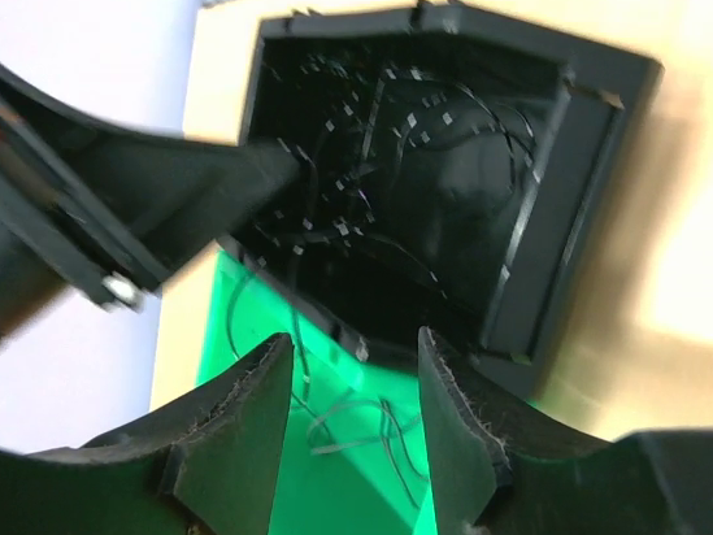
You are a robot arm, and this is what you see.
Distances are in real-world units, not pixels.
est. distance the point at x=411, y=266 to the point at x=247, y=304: 3.8 inches
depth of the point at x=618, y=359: 7.3 inches
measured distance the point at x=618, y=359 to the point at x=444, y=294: 3.4 inches
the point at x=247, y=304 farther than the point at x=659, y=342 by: 4.8 inches
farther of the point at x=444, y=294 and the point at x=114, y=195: The point at x=444, y=294
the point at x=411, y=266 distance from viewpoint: 10.6 inches
